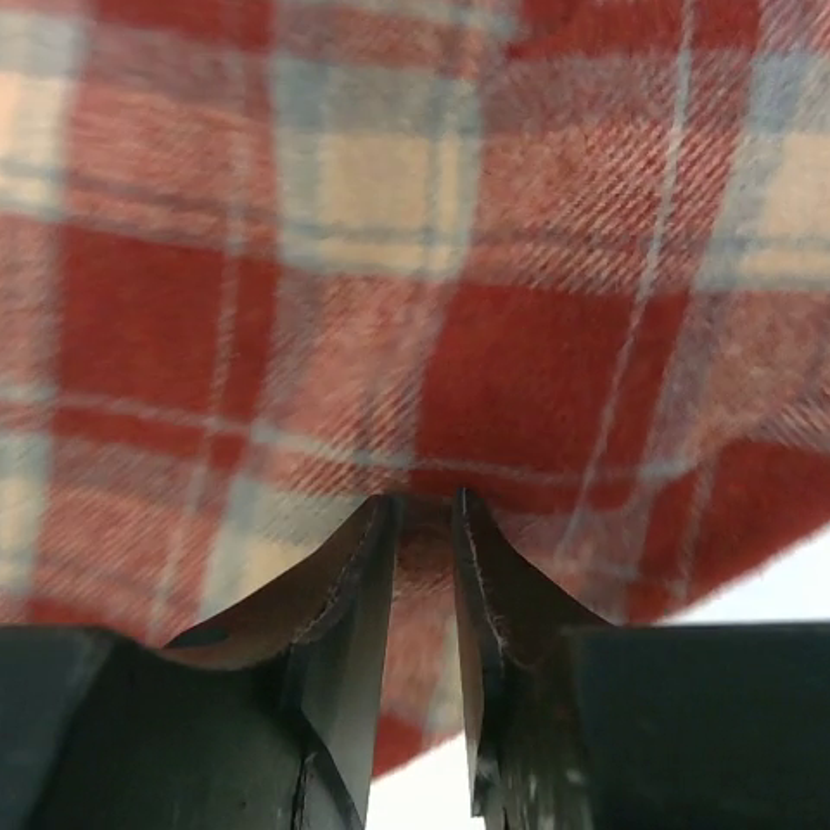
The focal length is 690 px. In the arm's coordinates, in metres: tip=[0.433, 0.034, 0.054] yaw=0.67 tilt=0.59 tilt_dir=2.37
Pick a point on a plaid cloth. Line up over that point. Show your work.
Plaid cloth: at (637, 268)
Where the gripper would land: (423, 503)
Offset right in the picture ≈ 0.043 m
Offset up in the picture ≈ 0.051 m
Picture right, in the arm's axes = (cos(yaw), sin(yaw)) = (cos(0.67), sin(0.67)) = (0.784, 0.621)
Picture up, in the arm's axes = (-sin(yaw), cos(yaw)) = (-0.621, 0.784)
Move = offset right × picture right + offset up × picture up = 0.043 × (0.784, 0.621) + 0.051 × (-0.621, 0.784) = (0.002, 0.067) m
Goal = tip + move = (0.433, 0.034) + (0.002, 0.067) = (0.435, 0.101) m
Distance to move = √(0.002² + 0.067²) = 0.067 m
Already lined up (within 0.02 m)? 0.067 ≥ 0.02, so no
